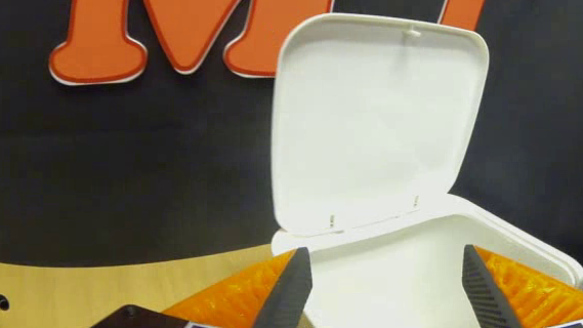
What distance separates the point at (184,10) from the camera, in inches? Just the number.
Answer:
12
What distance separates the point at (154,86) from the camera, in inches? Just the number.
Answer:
14
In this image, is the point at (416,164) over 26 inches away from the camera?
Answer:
No
